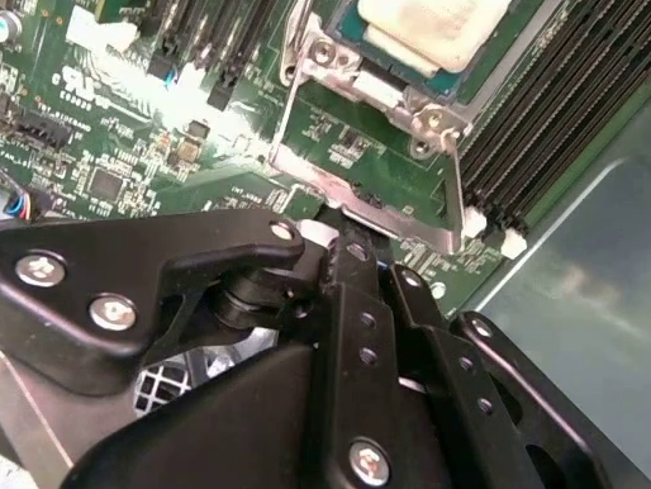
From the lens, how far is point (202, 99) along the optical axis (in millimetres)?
180

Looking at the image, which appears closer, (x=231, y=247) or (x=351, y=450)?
(x=351, y=450)

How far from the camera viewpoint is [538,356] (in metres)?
0.185

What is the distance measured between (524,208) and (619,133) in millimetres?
44

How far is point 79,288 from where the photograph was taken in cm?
6.9

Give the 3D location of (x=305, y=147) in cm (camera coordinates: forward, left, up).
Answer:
(19.1, 0.8, 3.7)

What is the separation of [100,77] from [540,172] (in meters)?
0.168

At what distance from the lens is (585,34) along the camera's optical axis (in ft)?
0.565

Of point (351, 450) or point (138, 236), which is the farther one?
point (138, 236)

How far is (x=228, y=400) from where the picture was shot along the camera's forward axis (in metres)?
0.069

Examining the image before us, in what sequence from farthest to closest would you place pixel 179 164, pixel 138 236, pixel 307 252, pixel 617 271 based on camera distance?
pixel 179 164 → pixel 617 271 → pixel 307 252 → pixel 138 236

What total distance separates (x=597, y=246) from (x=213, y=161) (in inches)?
5.74

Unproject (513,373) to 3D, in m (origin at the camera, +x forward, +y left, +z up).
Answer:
(0.108, -0.040, -0.028)

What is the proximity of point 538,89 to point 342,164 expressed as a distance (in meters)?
0.075

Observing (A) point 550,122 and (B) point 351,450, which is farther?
(A) point 550,122

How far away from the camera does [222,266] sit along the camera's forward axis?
9.8 cm

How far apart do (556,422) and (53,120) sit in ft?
0.610

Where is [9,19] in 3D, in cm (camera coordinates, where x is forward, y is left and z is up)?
(16.0, 10.3, 7.3)

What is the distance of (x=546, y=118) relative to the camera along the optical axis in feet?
0.612

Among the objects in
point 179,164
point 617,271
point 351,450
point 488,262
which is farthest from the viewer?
point 488,262

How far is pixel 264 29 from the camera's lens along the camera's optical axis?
0.168 metres

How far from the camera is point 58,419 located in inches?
2.44

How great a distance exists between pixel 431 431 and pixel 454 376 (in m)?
0.011
